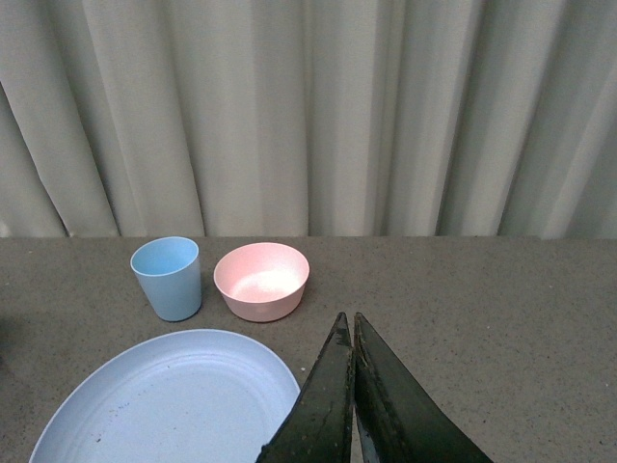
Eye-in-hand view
(1) Measure how far the grey table seen at (482, 300) and the spot at pixel (174, 42) are from each other.
Solution: Straight line: 52.2 cm.
(2) The spot at pixel (387, 32) and the spot at pixel (214, 300): distance?
Solution: 41.3 cm or so.
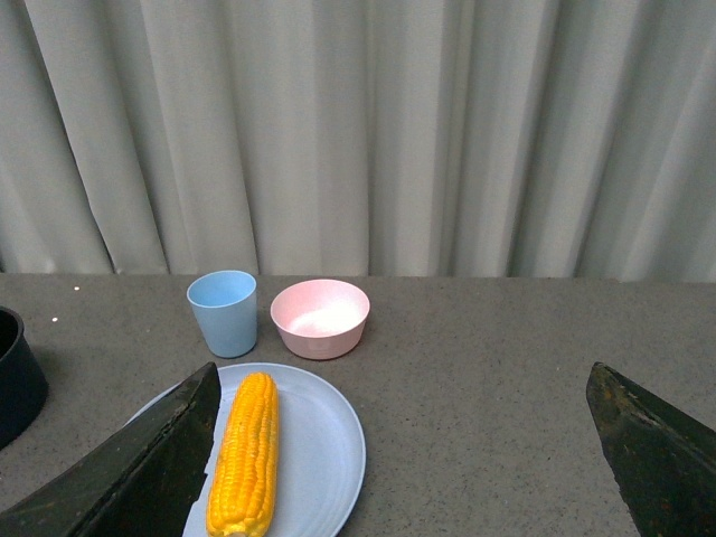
(3) Measure how far the pink bowl seen at (321, 319) and the corn seen at (243, 453) are from each other.
Solution: Straight line: 25.4 cm.
(4) The pale blue plate seen at (323, 449) and the blue cup seen at (222, 311): distance?
Solution: 18.3 cm or so.
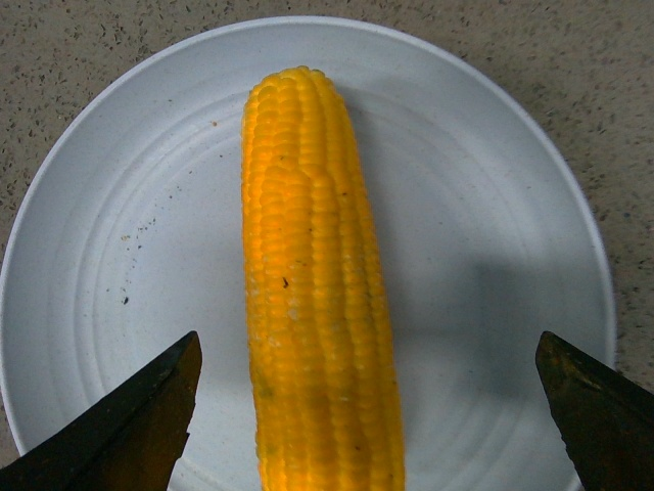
(5) Measure how far the spot at pixel (168, 38) and the spot at pixel (493, 218) are from each other.
Solution: Straight line: 16.4 cm.
(6) The spot at pixel (365, 390) and the corn seen at (312, 287): distance?
Solution: 3.4 cm or so.
